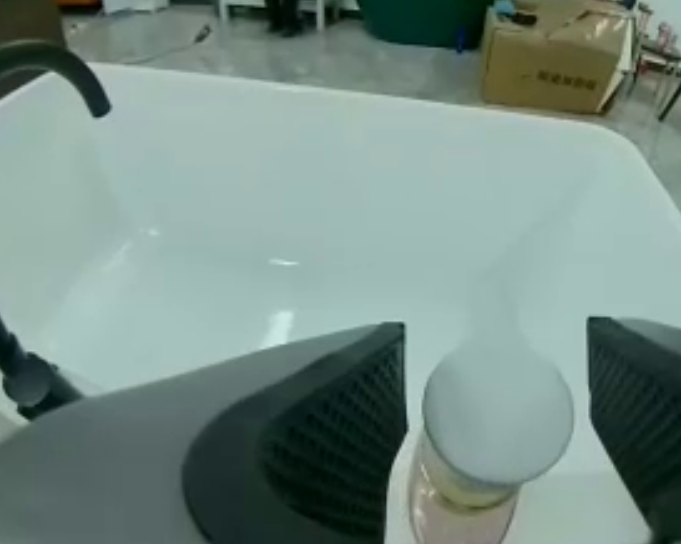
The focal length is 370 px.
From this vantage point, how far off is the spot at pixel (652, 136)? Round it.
162cm
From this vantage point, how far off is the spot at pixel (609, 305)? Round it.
57cm
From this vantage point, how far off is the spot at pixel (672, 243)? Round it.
43cm
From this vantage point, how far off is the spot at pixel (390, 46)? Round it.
253cm
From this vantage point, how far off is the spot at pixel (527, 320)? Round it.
83cm
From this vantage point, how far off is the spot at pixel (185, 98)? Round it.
86cm
